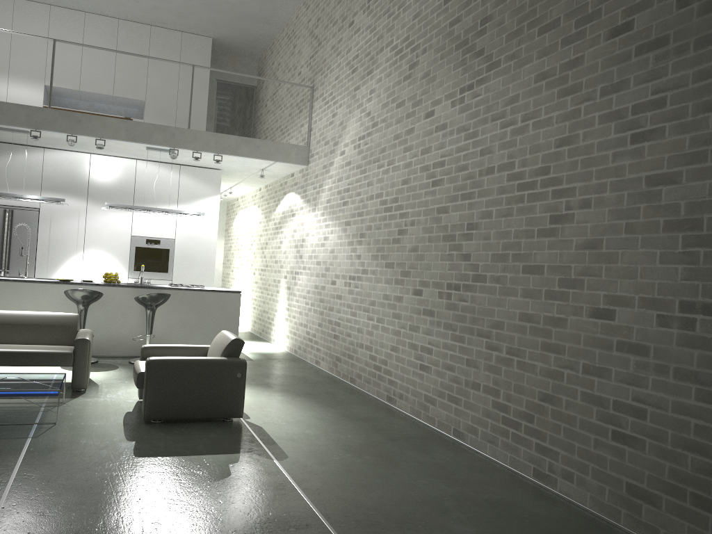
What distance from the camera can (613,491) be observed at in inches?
142

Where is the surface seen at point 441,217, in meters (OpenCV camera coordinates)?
(0.79, -0.46, 5.69)

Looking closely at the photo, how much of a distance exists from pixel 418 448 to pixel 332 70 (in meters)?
5.95

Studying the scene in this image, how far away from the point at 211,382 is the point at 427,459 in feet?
6.31

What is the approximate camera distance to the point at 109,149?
9.54 metres

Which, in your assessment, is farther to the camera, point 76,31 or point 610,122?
point 76,31

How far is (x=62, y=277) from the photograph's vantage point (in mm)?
9806

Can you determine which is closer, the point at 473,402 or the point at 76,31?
the point at 473,402

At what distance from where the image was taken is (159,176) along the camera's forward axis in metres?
10.3

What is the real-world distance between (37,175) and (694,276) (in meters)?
9.44

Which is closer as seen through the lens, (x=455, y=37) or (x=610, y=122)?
(x=610, y=122)

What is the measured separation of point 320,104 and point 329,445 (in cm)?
596

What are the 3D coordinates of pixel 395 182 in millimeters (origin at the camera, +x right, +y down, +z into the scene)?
(432, -913, 6666)

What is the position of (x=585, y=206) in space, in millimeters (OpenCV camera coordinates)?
(1477, -392, 3974)

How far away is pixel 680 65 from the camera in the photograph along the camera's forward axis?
3.37 metres

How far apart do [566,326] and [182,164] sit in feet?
26.4

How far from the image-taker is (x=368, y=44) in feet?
25.2

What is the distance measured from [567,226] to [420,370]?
231cm

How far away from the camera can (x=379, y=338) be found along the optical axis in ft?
22.2

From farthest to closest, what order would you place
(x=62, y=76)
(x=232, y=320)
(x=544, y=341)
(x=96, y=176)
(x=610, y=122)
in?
(x=62, y=76)
(x=96, y=176)
(x=232, y=320)
(x=544, y=341)
(x=610, y=122)

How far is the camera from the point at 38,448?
4.25m

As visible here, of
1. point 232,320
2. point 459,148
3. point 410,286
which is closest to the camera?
point 459,148

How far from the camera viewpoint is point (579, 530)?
136 inches
